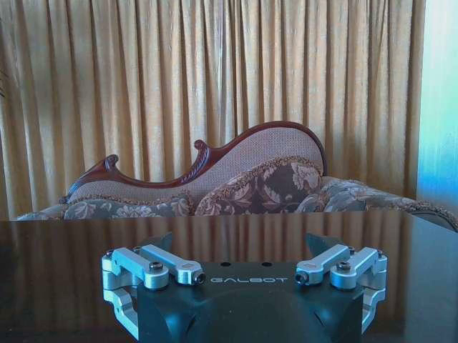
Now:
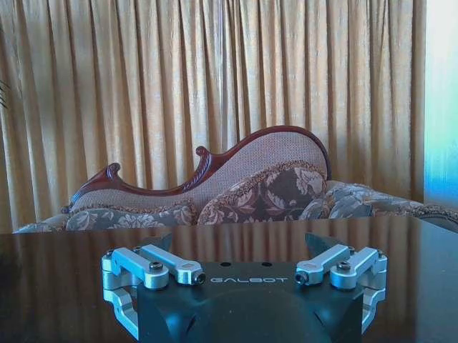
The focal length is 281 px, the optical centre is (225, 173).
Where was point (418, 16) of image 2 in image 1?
[417, 14]
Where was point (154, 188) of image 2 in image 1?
[151, 180]
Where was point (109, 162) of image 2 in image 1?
[107, 154]
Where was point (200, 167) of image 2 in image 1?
[198, 160]
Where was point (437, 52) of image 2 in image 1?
[434, 52]
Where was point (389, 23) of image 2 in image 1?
[389, 21]
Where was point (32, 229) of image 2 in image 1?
[30, 219]
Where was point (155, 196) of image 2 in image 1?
[153, 188]
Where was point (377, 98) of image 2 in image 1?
[374, 96]
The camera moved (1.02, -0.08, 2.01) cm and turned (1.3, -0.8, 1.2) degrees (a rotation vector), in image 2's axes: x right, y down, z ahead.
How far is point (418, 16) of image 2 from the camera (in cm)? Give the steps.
In image 1: (417, 14)
Lens distortion: small
Without the rotation = (417, 14) rotated by (-1.3, 0.8, -1.2) degrees = (417, 17)
Shift in x = 417 − 418 = -1 px, too small to triangulate
Depth ≈ 220.9 cm
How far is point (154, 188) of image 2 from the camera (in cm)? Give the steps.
In image 1: (151, 180)
Lens distortion: small
Without the rotation = (151, 180) rotated by (-1.3, 0.8, -1.2) degrees = (155, 188)
Shift in x = 155 − 154 = 1 px, too small to triangulate
Depth ≈ 230.3 cm
